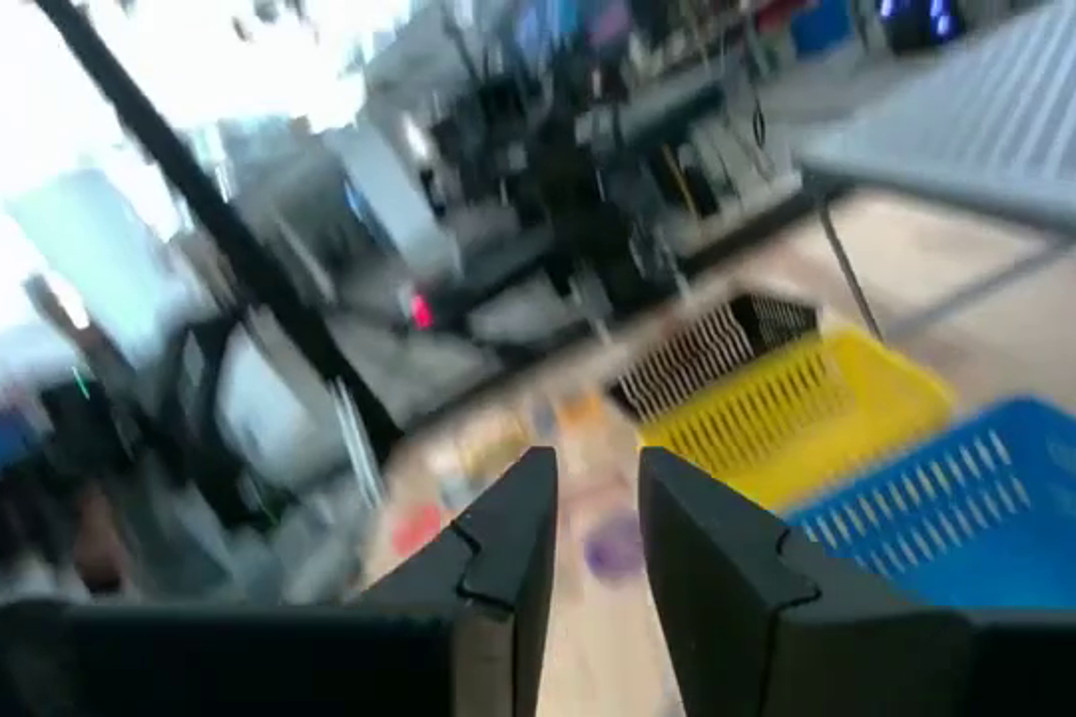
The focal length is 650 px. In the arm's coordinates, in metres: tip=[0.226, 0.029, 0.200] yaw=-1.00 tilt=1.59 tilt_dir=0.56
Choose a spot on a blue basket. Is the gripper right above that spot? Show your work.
Blue basket: at (1017, 518)
Where the gripper would land: below the image
Gap right in the image ≈ 0.119 m
Gap up in the image ≈ 0.157 m
Image right, in the arm's axes = (cos(yaw), sin(yaw)) = (cos(-1.00), sin(-1.00)) = (0.540, -0.841)
Image up, in the arm's axes = (-sin(yaw), cos(yaw)) = (0.841, 0.540)
Move = gap right × image right + gap up × image up = 0.119 × (0.540, -0.841) + 0.157 × (0.841, 0.540) = (0.196, -0.015) m
New position = tip + move = (0.226, 0.029) + (0.196, -0.015) = (0.422, 0.014) m
Length of the move = √(0.196² + (-0.015)²) = 0.197 m
Lined up (within 0.02 m)? 0.197 ≥ 0.02, so no
